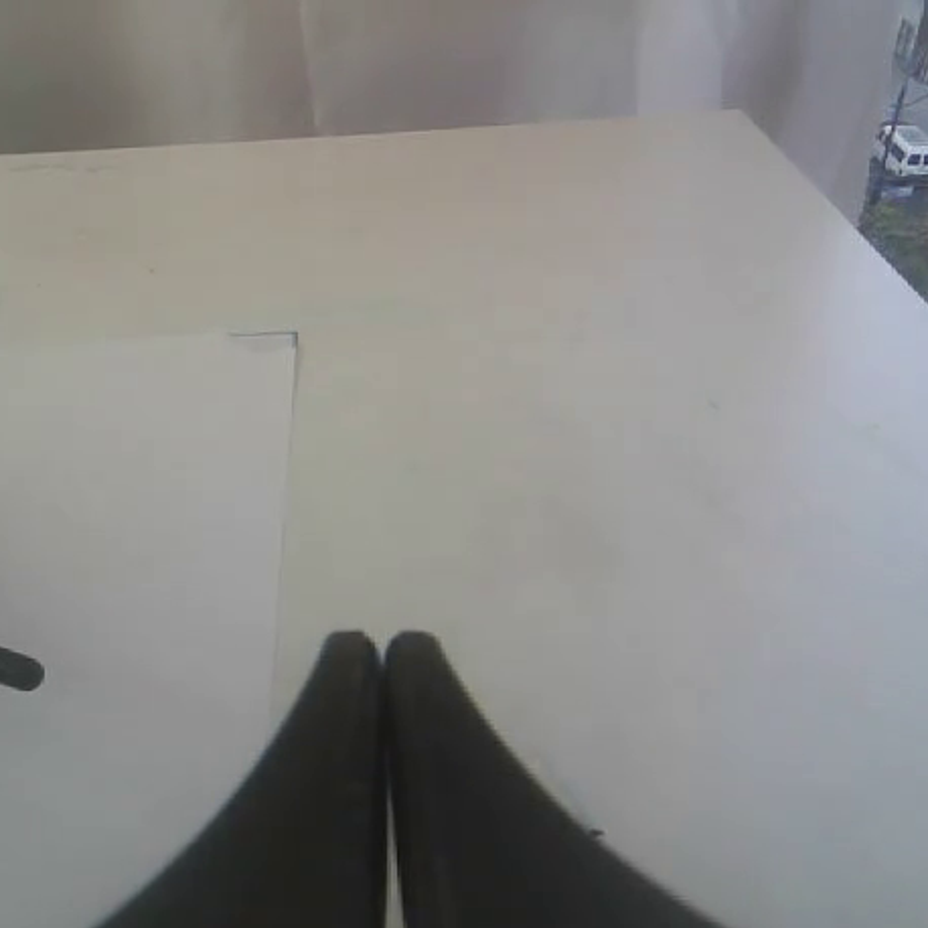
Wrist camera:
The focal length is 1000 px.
Q: Which side of the frame, left or right, holds the paper at column 69, row 505?
A: Left
Q: If the paper at column 69, row 505 were slid straight up to the top edge of the photo, would it still be in the right half?
A: No
